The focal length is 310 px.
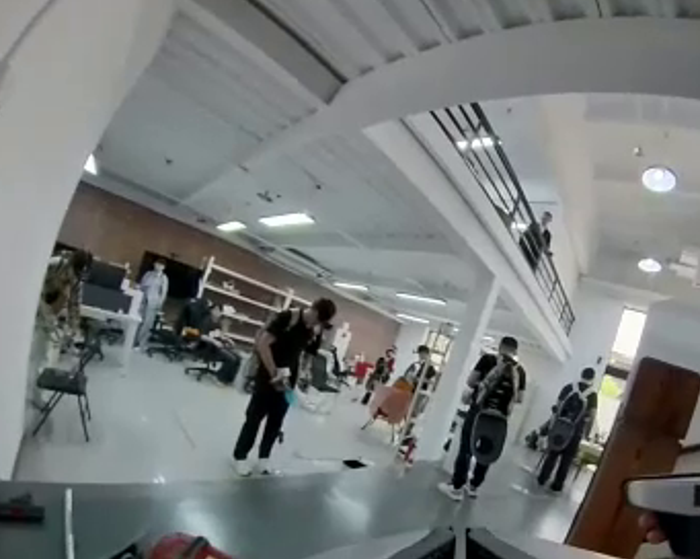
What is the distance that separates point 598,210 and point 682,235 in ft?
6.848

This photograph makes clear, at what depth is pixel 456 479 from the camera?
238.0 centimetres

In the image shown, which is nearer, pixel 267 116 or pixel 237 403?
pixel 267 116

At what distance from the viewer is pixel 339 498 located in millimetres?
1906

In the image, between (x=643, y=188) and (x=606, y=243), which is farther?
(x=606, y=243)

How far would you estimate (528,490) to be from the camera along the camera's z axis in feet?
9.191

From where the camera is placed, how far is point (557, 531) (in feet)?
5.710

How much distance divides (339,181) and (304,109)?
42.78 inches

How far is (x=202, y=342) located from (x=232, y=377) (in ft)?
2.493

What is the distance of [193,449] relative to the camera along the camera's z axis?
2.716 meters

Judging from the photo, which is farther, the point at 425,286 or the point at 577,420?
the point at 425,286

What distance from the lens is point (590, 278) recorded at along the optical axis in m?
6.537

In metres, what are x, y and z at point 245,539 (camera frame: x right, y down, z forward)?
(-0.630, 1.207, 1.254)

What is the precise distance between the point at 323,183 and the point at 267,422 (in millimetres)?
2627

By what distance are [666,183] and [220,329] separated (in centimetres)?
765.7

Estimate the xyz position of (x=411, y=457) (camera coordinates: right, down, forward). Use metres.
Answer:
(0.630, 2.080, 3.235)

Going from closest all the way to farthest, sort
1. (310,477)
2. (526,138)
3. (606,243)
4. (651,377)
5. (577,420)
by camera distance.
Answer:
(651,377), (310,477), (577,420), (526,138), (606,243)

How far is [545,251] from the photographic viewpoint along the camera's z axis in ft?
16.161

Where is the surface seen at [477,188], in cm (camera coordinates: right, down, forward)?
(114.2, -92.4, 287.1)

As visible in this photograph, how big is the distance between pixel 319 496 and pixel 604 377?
7.359 metres

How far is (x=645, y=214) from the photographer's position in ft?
16.342

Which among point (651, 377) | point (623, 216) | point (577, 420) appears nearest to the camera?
point (651, 377)

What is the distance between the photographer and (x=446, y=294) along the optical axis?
5.551 m
